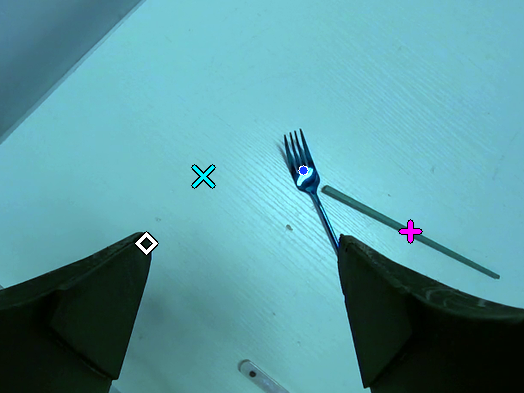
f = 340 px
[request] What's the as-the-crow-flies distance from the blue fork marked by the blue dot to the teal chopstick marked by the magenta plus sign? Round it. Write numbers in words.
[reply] twelve centimetres
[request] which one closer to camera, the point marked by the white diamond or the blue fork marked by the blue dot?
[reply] the point marked by the white diamond
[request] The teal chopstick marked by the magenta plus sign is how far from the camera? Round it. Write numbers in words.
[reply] thirty-two centimetres
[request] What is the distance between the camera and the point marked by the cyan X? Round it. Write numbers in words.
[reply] thirty-two centimetres
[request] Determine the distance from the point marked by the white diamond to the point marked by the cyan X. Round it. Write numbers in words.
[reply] seventeen centimetres
